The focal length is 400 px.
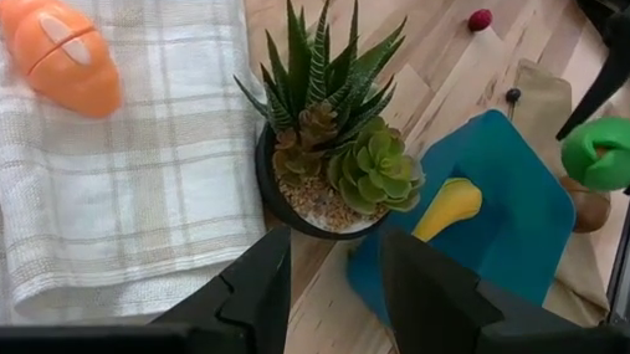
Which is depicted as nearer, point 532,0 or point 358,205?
point 358,205

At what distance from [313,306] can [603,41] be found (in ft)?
2.036

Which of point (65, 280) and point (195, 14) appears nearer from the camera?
point (65, 280)

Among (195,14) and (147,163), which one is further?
(195,14)

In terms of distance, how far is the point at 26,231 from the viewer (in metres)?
0.174

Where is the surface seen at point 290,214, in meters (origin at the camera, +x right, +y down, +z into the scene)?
(-0.015, 0.023, 0.246)

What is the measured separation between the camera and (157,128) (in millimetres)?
247

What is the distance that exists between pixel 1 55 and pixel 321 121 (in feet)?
0.563

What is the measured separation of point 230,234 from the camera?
0.239 metres

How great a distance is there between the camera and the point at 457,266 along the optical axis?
0.264 feet

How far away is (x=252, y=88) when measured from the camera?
0.918 feet

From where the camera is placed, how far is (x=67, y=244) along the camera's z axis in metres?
0.194

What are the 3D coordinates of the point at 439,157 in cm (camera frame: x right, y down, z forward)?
(10.4, -1.7, 34.1)

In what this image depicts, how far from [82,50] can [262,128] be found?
0.113 meters

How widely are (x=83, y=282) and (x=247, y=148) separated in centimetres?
11.7

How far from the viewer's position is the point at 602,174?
26.4 centimetres

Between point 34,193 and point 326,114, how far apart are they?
0.145m

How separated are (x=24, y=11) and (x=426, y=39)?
351mm

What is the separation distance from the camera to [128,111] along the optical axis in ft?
0.796

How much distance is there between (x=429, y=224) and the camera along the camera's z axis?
325 mm

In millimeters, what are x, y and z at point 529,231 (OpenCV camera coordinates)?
(197, 50, 372)

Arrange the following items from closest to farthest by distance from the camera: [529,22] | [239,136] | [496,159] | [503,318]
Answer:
[503,318]
[239,136]
[496,159]
[529,22]

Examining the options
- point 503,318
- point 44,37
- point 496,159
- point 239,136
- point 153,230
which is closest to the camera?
point 503,318
